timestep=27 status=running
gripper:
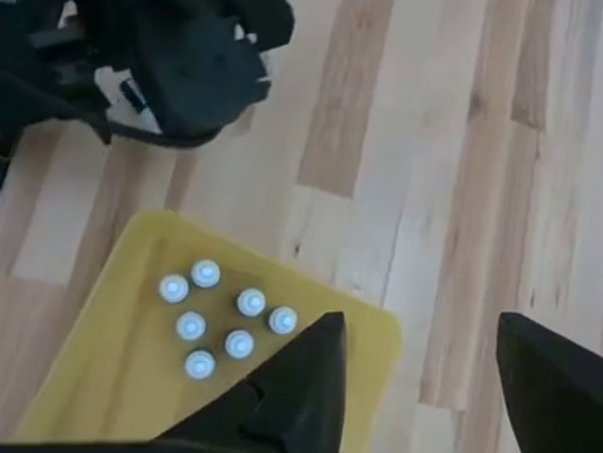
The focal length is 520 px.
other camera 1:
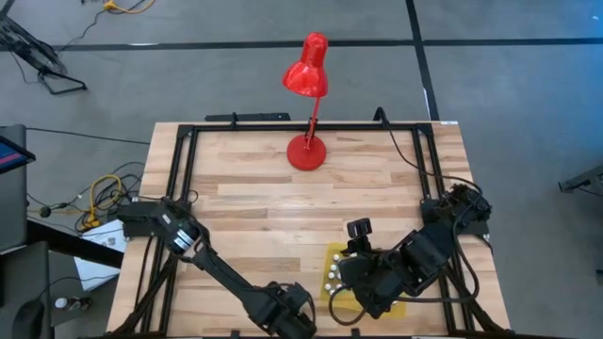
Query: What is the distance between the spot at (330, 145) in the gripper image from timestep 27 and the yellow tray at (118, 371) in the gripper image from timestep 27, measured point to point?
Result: approx. 22.4 centimetres
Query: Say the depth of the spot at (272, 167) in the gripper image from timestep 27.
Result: approx. 40.3 centimetres
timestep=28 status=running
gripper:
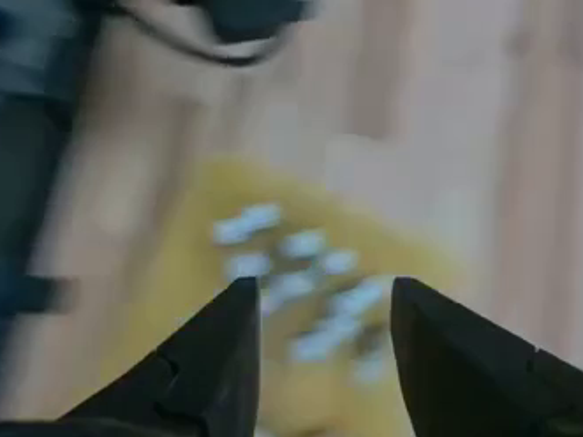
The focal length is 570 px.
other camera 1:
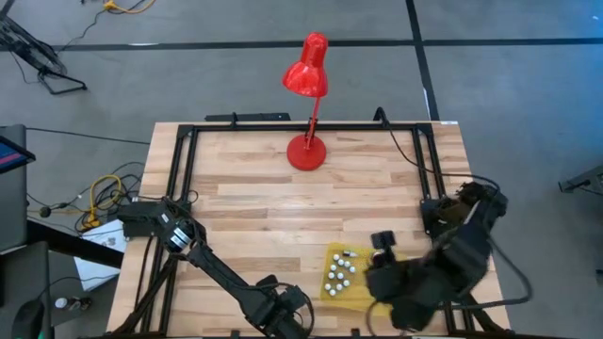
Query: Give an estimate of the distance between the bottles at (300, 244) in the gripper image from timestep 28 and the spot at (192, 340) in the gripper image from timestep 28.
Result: approx. 34.8 centimetres
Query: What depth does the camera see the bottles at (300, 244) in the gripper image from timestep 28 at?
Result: approx. 42.6 centimetres
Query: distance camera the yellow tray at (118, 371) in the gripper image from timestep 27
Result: approx. 36.0 centimetres
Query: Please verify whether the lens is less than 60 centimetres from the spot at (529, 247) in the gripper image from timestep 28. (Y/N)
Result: Y
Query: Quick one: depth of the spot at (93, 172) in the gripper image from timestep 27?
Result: approx. 37.6 centimetres
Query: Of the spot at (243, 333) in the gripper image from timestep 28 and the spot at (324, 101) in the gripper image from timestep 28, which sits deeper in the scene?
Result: the spot at (324, 101) in the gripper image from timestep 28
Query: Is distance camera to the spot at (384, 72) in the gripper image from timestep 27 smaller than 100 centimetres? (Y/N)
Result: Y
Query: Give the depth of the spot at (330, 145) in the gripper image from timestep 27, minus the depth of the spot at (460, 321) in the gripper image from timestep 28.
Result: 33.0 centimetres
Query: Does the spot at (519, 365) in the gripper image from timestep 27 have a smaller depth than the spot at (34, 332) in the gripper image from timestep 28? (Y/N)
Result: Y
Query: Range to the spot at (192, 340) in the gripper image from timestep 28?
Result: approx. 7.8 centimetres
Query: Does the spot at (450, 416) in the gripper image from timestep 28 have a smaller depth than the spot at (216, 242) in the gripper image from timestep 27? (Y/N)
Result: Y
